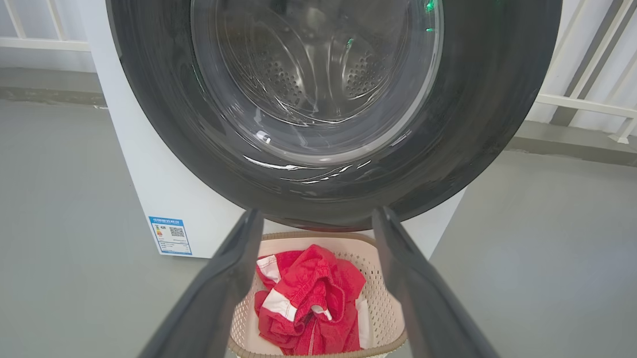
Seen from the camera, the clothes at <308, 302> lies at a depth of 17.5 inches.
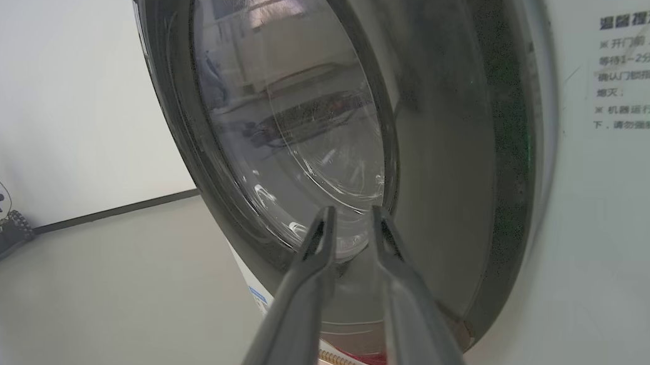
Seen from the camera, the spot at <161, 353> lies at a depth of 30.4 inches.
